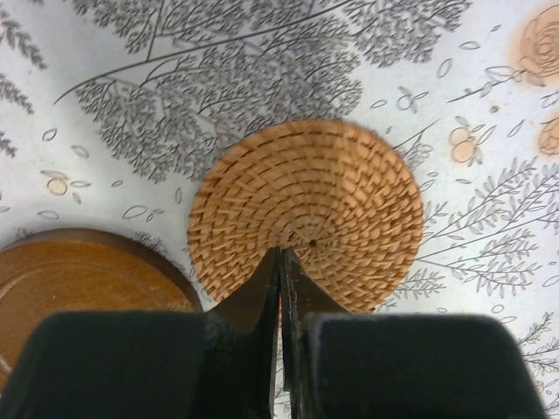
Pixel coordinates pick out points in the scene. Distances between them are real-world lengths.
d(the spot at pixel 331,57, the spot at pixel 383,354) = 12.4 cm
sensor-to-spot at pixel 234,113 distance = 13.6 cm
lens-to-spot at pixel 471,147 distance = 15.1 cm
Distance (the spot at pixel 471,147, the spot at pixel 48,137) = 17.7 cm
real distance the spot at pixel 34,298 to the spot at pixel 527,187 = 23.3 cm
